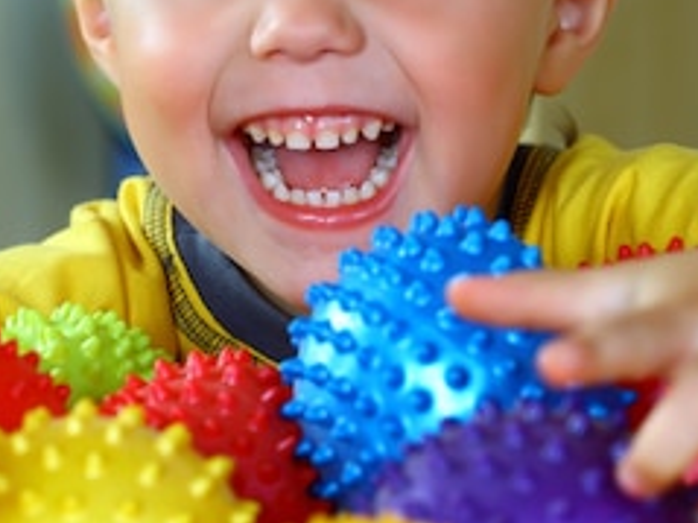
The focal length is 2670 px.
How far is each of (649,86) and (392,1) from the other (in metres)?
0.84

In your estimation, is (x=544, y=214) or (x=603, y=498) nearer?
(x=603, y=498)

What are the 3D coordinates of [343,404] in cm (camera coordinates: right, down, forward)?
(0, 4, 69)

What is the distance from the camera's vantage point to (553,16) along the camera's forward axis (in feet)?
3.52

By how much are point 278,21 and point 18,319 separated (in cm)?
15

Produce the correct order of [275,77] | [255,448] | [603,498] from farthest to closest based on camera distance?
1. [275,77]
2. [255,448]
3. [603,498]

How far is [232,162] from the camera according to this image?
0.99m

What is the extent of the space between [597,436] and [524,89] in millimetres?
420

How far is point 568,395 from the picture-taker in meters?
0.65

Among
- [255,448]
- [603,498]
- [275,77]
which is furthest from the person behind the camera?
[275,77]

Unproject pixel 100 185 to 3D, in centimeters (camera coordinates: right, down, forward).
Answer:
(-22, -7, 242)

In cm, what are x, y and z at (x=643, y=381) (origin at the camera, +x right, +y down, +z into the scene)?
(7, 3, 65)

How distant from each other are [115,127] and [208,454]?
1682 millimetres

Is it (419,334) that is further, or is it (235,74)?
(235,74)

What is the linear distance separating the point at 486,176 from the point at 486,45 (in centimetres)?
6

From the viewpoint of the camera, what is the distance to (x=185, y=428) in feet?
2.19

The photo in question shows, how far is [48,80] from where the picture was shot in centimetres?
235

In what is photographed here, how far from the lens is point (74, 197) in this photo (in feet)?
7.87

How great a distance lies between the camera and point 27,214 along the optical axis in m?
2.36

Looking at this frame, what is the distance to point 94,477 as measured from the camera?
0.62m

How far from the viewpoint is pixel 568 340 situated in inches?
24.0

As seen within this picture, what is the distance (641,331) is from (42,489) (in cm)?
14

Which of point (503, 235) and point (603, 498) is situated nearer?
point (603, 498)
